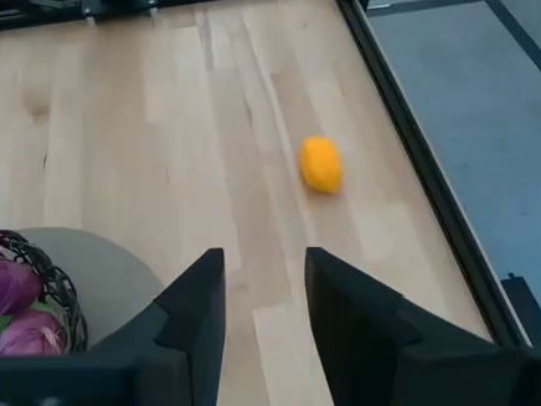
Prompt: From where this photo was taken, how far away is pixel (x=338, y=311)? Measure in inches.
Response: 3.3

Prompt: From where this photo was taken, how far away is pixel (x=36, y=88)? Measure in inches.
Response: 22.7

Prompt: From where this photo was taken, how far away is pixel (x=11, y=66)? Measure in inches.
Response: 23.5

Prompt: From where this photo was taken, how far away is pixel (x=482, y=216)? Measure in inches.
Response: 57.3

